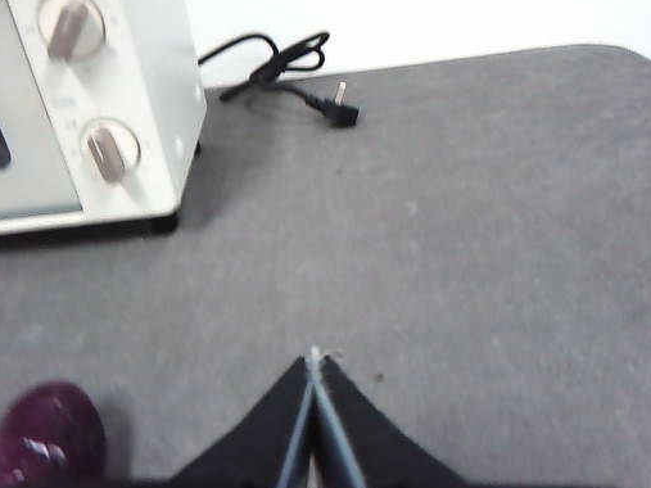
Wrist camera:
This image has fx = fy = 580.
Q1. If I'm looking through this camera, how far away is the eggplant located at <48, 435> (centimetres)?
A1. 23.3 cm

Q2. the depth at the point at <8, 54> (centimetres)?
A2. 34.1 cm

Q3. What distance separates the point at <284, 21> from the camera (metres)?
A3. 0.708 m

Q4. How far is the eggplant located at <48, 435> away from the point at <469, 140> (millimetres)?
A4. 422 mm

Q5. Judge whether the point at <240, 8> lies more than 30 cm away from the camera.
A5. yep

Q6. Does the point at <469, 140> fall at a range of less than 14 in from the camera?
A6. nope

